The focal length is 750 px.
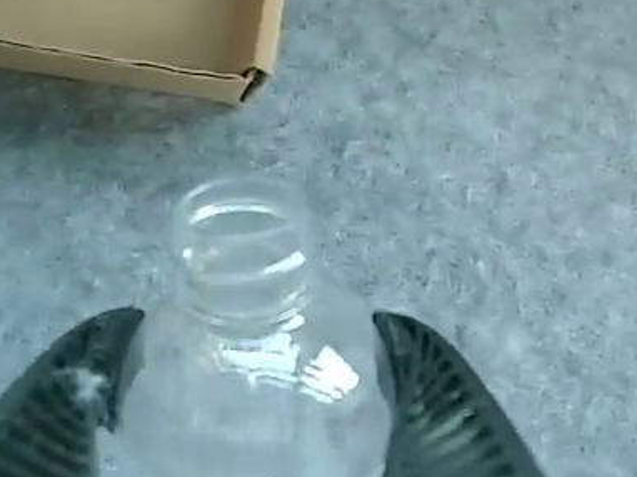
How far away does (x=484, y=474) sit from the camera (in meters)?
0.09

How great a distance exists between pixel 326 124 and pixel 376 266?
0.05 meters

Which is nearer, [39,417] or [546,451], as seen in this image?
[39,417]

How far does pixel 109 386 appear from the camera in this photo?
0.342 ft

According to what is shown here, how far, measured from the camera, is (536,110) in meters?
0.27

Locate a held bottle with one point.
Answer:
[239,292]

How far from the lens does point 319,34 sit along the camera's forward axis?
251 mm

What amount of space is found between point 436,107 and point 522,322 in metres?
0.08

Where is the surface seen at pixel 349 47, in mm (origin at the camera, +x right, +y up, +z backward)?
(11, 65, -253)

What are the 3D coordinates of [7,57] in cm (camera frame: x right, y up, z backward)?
(-8.9, 5.2, -21.0)

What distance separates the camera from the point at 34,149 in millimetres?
228

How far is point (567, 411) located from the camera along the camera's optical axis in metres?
0.26

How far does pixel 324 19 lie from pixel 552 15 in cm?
8.5

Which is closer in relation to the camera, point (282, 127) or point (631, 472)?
point (282, 127)

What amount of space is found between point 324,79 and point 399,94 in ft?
0.09

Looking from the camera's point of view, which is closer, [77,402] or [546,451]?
[77,402]

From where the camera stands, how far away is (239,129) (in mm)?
243

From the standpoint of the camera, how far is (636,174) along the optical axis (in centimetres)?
27.6
